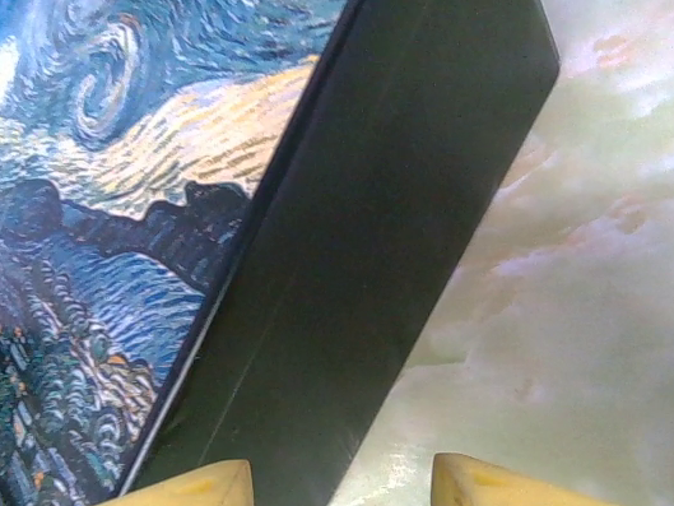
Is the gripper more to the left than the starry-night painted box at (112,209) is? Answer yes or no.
no
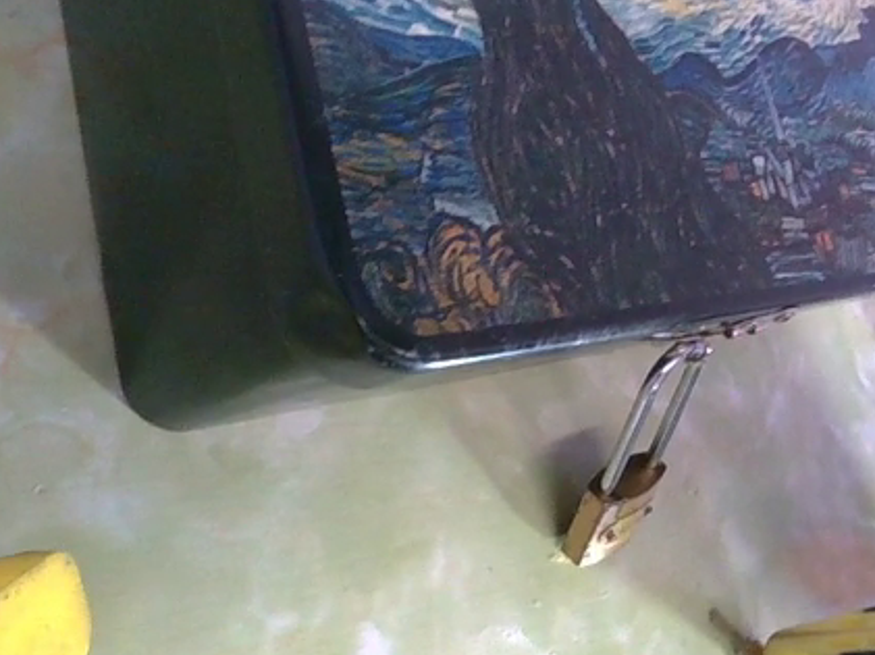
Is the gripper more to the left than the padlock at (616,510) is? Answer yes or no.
yes
